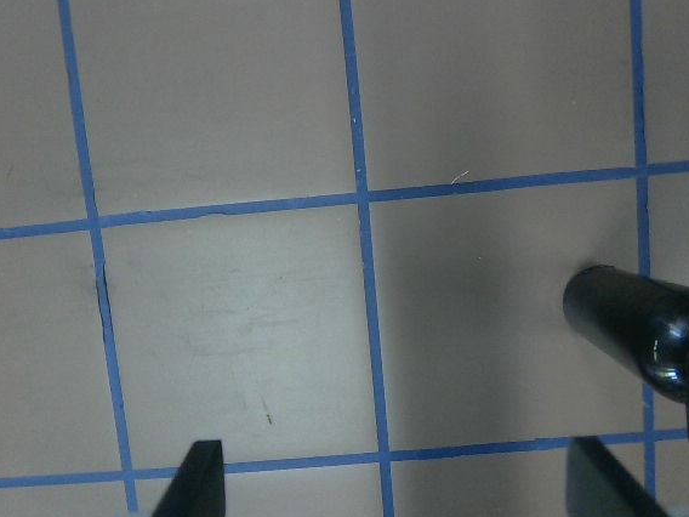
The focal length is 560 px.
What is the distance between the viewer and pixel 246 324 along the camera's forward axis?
20.00 inches

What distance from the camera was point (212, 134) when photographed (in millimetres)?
487

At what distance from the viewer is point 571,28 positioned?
465 mm

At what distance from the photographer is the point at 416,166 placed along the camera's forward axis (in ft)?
1.59

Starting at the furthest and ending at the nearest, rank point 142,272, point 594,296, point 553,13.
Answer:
point 142,272 → point 553,13 → point 594,296

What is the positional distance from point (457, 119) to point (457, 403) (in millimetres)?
253

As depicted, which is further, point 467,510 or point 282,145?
point 467,510

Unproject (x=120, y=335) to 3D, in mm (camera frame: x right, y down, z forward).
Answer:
(-203, 70, 513)

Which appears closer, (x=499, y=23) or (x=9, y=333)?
(x=499, y=23)

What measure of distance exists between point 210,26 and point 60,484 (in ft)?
1.45

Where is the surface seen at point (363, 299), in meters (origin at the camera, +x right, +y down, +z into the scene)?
(0.017, 0.036, 0.501)

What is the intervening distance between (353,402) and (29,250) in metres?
0.32

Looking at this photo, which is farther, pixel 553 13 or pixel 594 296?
pixel 553 13

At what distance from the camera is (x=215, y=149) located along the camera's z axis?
0.49 meters

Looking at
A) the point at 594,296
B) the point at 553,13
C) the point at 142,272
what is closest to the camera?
the point at 594,296

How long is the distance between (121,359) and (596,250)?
0.43 metres

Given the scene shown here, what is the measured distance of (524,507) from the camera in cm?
52.1

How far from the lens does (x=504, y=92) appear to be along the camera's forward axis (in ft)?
1.55

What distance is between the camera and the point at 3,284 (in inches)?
20.09

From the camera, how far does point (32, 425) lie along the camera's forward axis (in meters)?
0.53

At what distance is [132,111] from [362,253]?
0.769 feet

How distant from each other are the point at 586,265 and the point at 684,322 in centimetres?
16.4

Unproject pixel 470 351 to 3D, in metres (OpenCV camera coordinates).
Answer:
(0.113, 0.083, 0.504)
